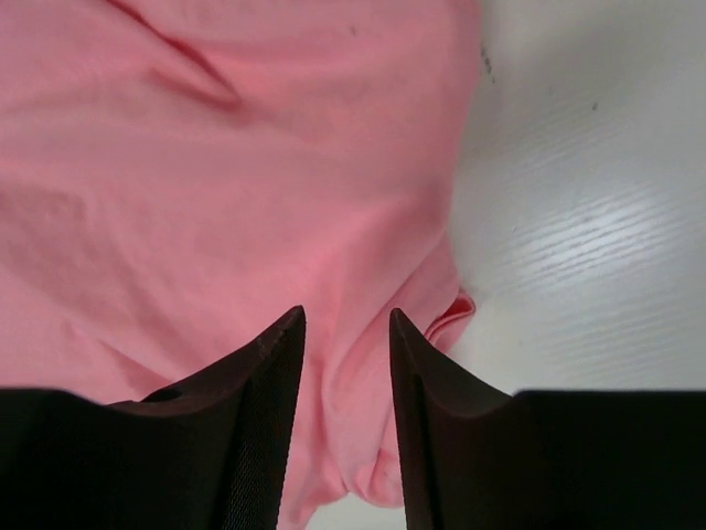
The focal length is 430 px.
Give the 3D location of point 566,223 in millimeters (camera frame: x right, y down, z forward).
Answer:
(95, -18, 201)

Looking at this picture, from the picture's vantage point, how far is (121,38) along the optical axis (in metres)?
0.19

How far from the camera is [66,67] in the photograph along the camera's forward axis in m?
0.20

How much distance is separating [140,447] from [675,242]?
0.23 metres

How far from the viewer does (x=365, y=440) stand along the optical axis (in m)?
0.24

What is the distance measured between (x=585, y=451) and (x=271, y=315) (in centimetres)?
21.0

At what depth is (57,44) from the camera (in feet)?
0.63

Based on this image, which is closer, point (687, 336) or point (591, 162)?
point (591, 162)

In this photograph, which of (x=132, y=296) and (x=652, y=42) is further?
(x=132, y=296)

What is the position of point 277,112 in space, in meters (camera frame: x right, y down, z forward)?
(-0.038, -0.067, 0.193)

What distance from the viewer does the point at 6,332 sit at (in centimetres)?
25.5

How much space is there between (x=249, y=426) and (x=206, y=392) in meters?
0.01

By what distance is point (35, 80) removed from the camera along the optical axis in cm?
19.9

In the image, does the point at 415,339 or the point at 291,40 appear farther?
the point at 291,40

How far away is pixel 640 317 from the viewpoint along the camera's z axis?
21.5 cm

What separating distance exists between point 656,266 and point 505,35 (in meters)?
0.13

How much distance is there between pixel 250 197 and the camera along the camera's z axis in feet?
0.68
